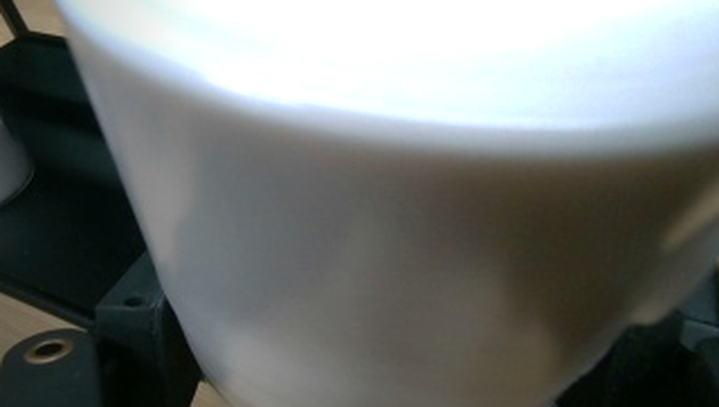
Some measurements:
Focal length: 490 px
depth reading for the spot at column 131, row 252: 216 mm.
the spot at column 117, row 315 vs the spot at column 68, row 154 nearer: The spot at column 117, row 315.
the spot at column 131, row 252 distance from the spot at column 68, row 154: 94 mm.
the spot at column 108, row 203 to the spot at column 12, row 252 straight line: 49 mm.
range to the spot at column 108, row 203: 239 mm.
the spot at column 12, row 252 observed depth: 217 mm.
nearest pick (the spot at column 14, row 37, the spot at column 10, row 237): The spot at column 10, row 237.
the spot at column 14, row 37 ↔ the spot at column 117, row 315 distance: 401 mm.
